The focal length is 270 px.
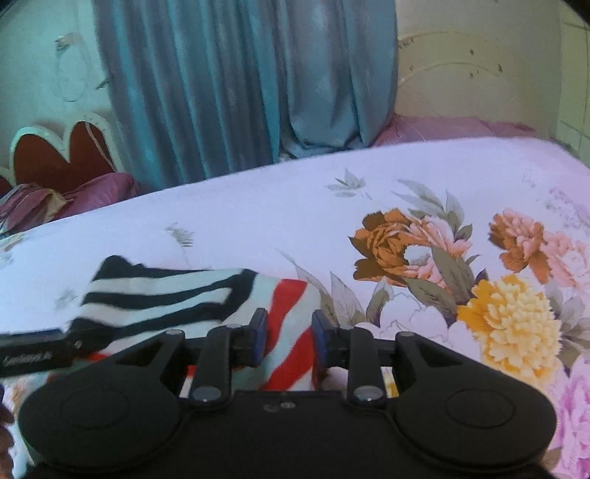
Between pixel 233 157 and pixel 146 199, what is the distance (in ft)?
3.34

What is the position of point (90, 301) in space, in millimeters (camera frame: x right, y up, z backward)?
(-181, -48, -198)

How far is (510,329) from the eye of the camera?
16.4 cm

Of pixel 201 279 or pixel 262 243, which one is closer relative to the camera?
pixel 201 279

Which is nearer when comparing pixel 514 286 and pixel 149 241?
pixel 514 286

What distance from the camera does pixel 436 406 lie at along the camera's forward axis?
47mm

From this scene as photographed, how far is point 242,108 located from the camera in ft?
4.04

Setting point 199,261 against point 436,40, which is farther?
point 436,40

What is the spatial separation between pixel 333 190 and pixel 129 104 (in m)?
1.38

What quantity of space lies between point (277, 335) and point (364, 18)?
1.41 meters

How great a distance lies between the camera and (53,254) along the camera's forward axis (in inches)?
13.46

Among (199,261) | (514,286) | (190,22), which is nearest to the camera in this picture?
(514,286)

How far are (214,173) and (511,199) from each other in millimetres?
1379

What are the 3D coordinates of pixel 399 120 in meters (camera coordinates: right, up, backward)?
(0.590, 0.685, -1.264)

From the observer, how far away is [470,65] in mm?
1083

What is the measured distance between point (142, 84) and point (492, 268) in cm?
153.7

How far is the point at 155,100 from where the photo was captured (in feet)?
3.77

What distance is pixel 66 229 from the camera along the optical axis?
40.2cm

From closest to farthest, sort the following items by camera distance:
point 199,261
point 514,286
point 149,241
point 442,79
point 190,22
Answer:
1. point 514,286
2. point 199,261
3. point 149,241
4. point 190,22
5. point 442,79

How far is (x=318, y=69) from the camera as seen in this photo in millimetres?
1081

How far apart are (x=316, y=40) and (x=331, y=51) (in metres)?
0.09

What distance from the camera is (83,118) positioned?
1.13 metres

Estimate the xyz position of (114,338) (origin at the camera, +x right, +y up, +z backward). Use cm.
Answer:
(-12.3, -6.3, -15.8)
